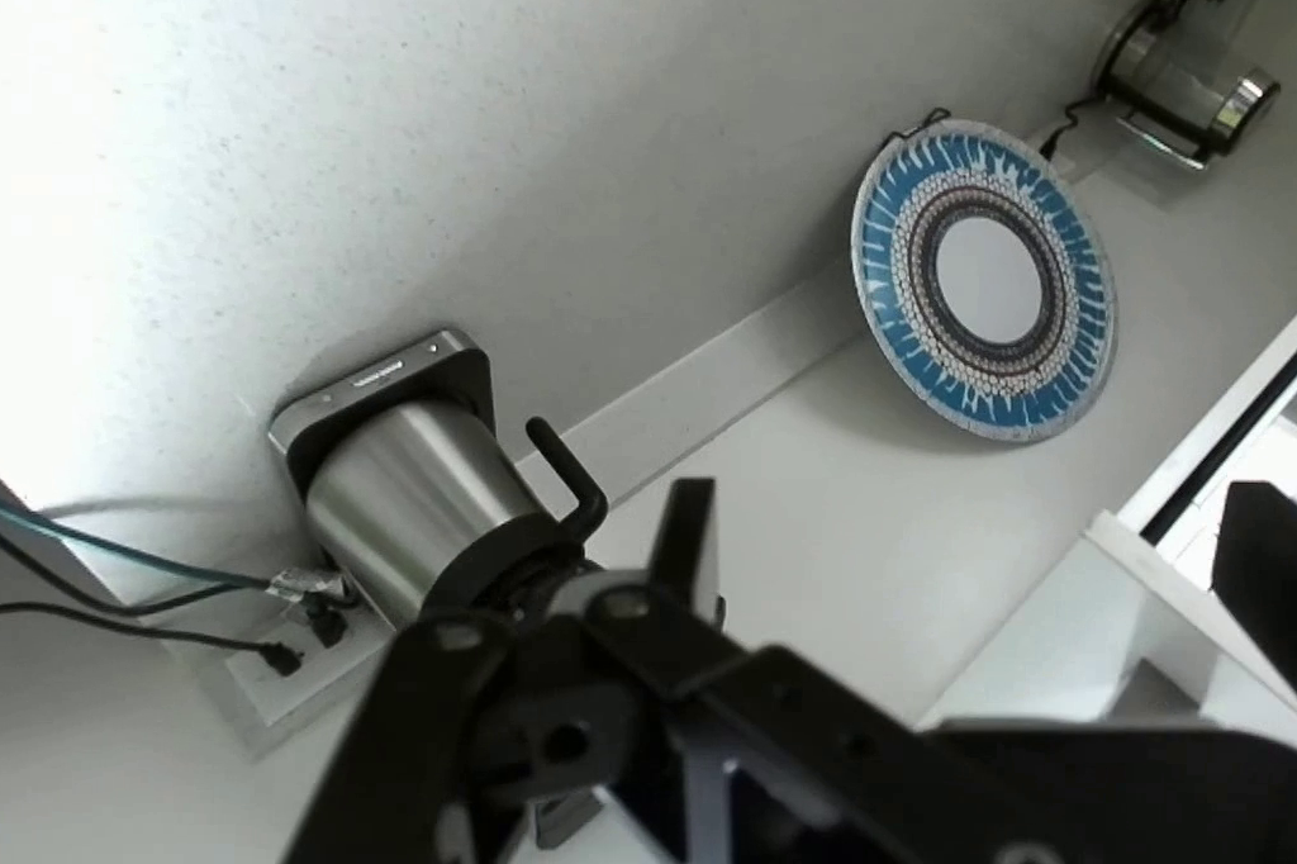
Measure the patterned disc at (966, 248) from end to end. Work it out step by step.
Physical size ≈ 41.3 cm
Opposite edges: (912, 135), (1056, 433)
Size in the image = √((1056 - 912)² + (433 - 135)²) = 331 px
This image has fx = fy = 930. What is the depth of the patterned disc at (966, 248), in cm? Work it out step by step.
Depth = focal length · physical size / size in the image = 930 · 41.3 / 331 = 116.0 cm
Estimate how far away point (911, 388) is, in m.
1.081
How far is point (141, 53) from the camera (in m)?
0.471
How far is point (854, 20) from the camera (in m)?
0.915
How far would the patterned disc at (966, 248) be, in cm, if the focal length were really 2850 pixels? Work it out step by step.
Depth = focal length · physical size / size in the image = 2850 · 41.3 / 331 = 355.6 cm
